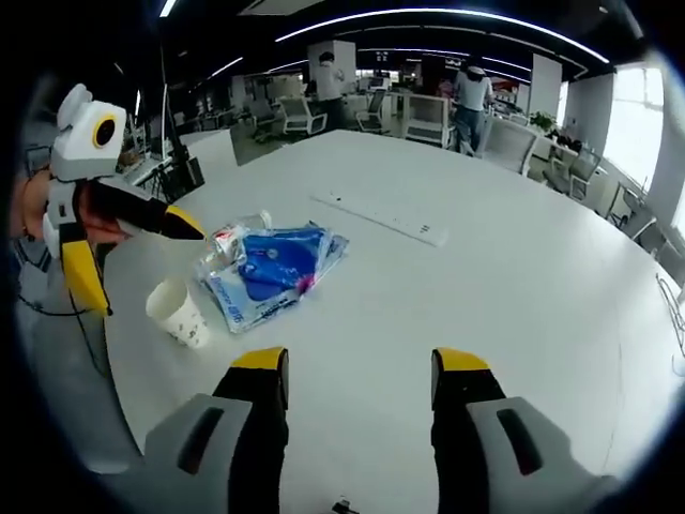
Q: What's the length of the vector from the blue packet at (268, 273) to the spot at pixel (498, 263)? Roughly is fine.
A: 37 centimetres.
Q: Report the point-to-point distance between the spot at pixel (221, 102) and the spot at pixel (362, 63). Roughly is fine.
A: 351 centimetres.
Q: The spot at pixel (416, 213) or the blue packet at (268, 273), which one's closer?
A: The blue packet at (268, 273).
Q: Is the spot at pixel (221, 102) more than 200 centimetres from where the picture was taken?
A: Yes.
